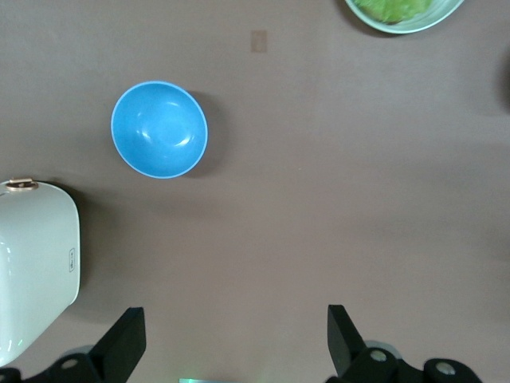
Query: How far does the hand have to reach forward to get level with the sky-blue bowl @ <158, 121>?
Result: 32 cm
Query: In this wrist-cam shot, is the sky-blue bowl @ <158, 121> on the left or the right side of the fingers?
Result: left
